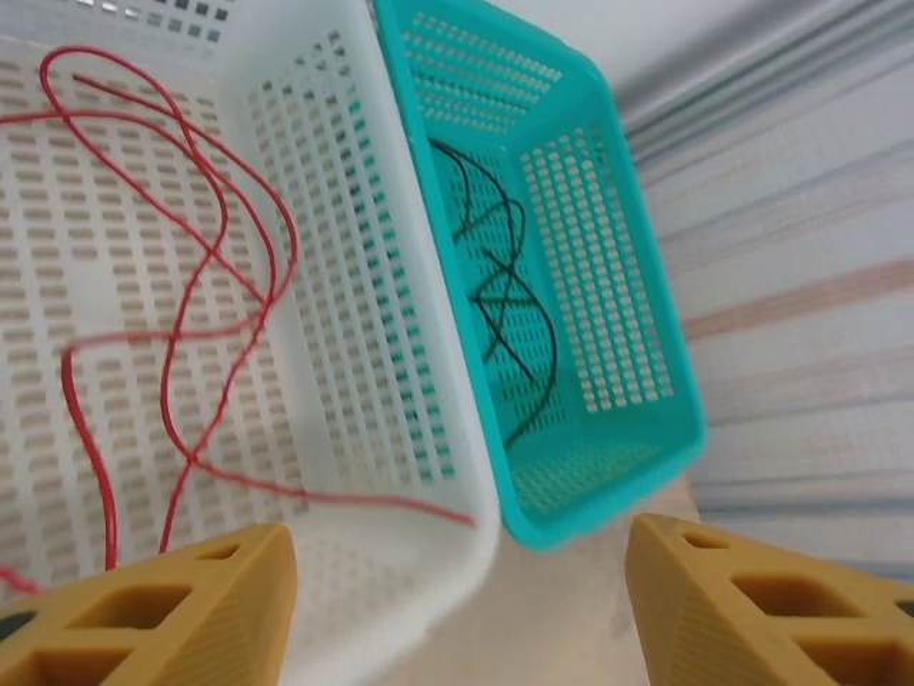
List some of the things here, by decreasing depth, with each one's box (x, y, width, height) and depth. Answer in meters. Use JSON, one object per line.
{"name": "teal plastic basket", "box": [376, 0, 329, 549], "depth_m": 0.509}
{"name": "black wire", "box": [430, 139, 128, 311], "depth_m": 0.472}
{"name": "white plastic basket", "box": [0, 0, 498, 685], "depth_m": 0.308}

